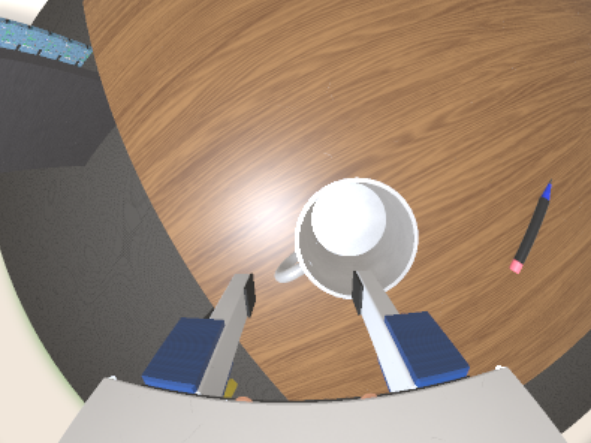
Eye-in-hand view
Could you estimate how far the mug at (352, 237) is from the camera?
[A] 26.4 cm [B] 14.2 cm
A
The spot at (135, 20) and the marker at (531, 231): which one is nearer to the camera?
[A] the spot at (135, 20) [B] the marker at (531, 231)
B
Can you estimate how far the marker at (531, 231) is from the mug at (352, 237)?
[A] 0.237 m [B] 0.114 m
A
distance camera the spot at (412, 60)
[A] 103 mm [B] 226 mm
B
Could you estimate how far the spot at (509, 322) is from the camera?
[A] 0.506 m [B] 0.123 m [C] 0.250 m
C
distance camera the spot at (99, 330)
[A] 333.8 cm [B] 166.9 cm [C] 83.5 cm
B
